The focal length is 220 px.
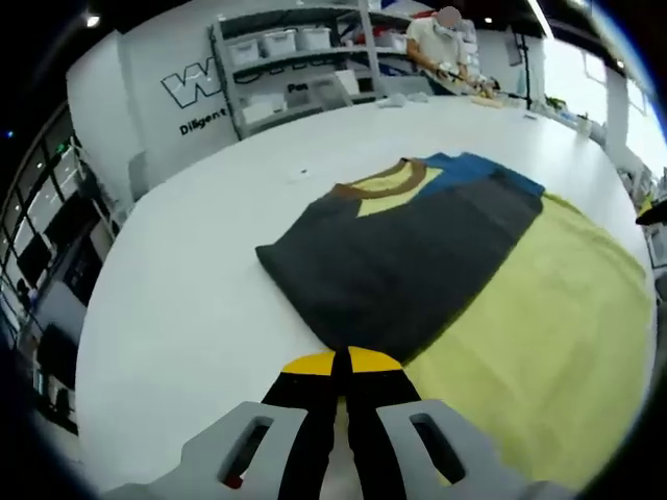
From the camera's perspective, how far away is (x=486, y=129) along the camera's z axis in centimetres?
44.3

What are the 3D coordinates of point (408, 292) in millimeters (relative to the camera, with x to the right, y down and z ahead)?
(46, 28, 140)

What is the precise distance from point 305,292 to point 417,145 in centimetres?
35.2

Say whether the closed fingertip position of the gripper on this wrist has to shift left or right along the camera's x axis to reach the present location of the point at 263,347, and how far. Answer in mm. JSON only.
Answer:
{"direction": "left", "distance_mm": 49}

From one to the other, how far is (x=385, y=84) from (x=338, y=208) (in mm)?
1189

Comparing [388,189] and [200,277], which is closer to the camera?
[200,277]

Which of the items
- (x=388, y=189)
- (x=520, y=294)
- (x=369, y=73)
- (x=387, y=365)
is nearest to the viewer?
(x=387, y=365)

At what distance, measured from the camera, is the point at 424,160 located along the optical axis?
29.2 centimetres

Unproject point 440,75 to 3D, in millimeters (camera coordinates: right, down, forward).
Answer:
(677, -1159, 1015)

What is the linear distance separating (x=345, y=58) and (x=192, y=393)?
3226 mm

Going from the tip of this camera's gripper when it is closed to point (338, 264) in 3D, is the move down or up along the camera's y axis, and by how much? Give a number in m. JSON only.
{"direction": "up", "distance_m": 0.039}

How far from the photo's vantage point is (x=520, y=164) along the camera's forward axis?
27.7cm

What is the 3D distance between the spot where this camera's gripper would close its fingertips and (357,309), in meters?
0.024

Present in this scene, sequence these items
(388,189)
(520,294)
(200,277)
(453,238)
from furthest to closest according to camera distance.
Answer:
(388,189)
(200,277)
(453,238)
(520,294)

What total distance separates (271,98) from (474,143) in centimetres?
206.5

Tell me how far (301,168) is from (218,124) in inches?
88.40

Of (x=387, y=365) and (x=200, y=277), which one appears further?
(x=200, y=277)

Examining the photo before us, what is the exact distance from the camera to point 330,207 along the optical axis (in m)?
0.234

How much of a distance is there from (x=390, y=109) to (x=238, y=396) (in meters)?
0.897

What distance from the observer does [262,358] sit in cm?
12.9

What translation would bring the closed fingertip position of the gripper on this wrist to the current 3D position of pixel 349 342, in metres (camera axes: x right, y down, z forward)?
(0.009, 0.005, 0.001)

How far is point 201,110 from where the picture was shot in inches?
64.29

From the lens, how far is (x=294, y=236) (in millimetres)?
205

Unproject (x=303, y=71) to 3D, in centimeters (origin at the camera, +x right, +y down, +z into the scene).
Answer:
(-41.3, -211.6, 197.9)

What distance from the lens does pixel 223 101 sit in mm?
1719

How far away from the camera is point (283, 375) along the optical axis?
0.079 metres

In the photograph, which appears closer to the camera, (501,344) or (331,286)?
(501,344)
